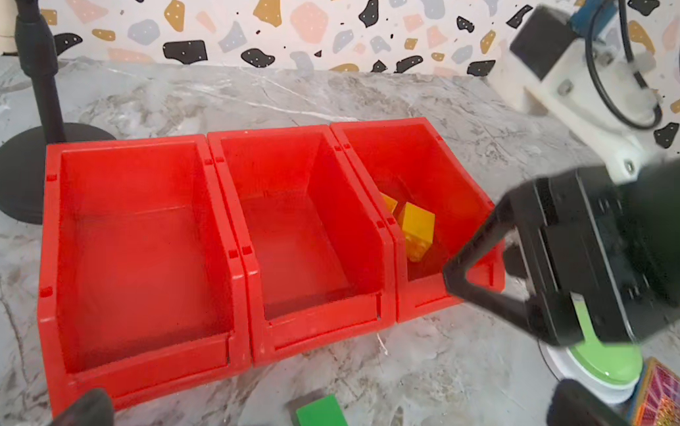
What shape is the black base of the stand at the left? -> The base is round and flat, like a disc.
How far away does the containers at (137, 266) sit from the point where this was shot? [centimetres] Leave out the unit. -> 37
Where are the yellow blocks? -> In the right-hand red bin
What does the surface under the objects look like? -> It is a grey and white surface with a marble-like pattern.
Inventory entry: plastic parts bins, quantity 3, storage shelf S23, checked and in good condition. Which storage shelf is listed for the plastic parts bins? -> The plastic parts bins are listed on shelf S23.
